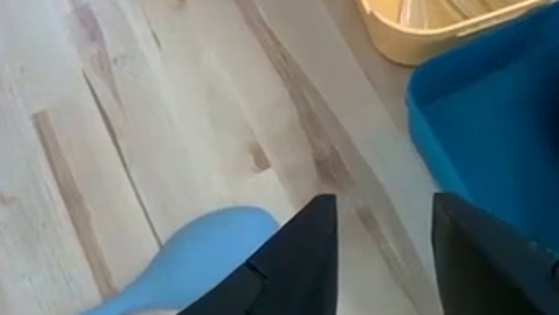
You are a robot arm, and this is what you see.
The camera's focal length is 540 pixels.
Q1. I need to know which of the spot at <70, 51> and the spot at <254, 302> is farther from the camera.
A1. the spot at <70, 51>

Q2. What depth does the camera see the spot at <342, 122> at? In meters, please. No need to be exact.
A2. 0.37 meters

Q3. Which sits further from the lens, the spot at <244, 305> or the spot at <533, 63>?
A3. the spot at <533, 63>

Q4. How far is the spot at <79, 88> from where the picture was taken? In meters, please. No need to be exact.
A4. 0.39 meters

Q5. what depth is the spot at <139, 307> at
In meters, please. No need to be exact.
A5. 0.35 meters

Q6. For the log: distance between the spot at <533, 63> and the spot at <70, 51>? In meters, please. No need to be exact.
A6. 0.33 meters

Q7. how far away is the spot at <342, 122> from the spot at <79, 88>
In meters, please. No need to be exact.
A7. 0.18 meters

